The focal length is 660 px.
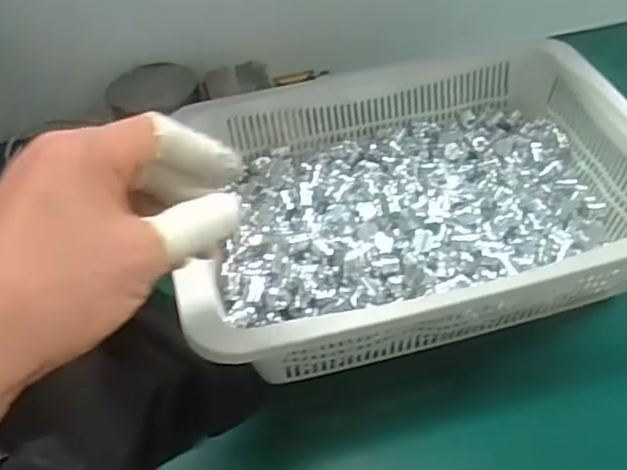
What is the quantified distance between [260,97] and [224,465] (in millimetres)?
296

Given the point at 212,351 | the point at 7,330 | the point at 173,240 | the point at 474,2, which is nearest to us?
the point at 7,330

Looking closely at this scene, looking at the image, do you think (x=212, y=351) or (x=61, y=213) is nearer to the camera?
(x=61, y=213)

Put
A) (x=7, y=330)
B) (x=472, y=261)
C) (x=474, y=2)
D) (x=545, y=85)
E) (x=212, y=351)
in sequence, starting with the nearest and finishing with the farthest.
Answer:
(x=7, y=330)
(x=212, y=351)
(x=472, y=261)
(x=545, y=85)
(x=474, y=2)

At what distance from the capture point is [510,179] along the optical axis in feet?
1.609

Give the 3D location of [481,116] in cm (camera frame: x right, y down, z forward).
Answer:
(13.9, -9.8, 54.5)

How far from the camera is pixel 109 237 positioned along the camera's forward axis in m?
0.255

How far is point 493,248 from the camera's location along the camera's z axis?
416 millimetres

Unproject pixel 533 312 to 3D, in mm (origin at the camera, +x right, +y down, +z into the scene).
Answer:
(147, 52, 432)

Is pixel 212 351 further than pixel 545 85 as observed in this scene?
No

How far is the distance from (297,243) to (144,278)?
0.160m

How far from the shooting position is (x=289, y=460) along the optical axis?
21.40 inches

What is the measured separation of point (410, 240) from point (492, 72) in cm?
20.5

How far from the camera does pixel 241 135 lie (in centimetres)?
52.2

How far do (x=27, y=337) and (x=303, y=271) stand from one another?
7.59 inches

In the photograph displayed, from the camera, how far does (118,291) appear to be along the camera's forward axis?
256 millimetres

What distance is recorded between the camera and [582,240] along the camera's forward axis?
43.8cm

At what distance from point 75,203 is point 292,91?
0.308 m

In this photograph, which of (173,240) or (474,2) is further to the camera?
(474,2)

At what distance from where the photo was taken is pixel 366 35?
32.11 inches

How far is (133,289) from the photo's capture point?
0.863 feet

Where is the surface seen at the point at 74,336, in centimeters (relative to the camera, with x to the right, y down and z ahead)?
(-8.6, 3.7, 24.6)

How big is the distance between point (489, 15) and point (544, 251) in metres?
0.453
